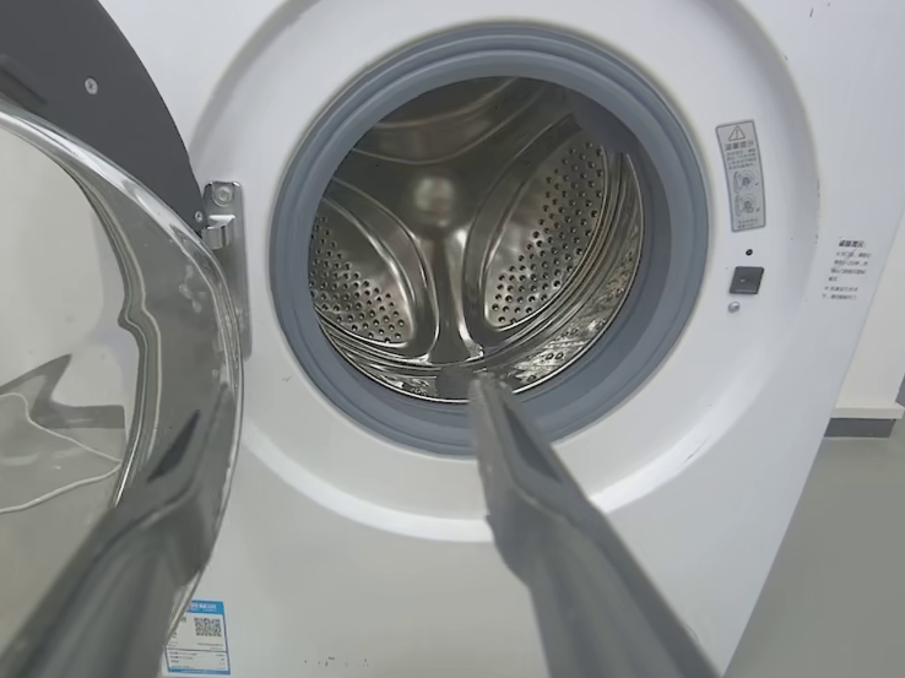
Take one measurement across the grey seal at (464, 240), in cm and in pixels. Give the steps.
True span ≈ 33.7 cm
Edges: (269, 275), (705, 198)
Span in pixels = √((705 − 269)² + (275 − 198)²) = 443 px
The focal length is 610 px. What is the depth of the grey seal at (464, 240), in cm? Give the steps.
Distance from the camera = focal length × true span ÷ span in pixels = 610 × 33.7 ÷ 443 = 46.4 cm
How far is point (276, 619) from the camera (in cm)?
60.7
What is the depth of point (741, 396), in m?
0.501
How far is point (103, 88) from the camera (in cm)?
31.1
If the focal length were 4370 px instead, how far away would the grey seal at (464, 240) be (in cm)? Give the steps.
Distance from the camera = focal length × true span ÷ span in pixels = 4370 × 33.7 ÷ 443 = 332.4 cm
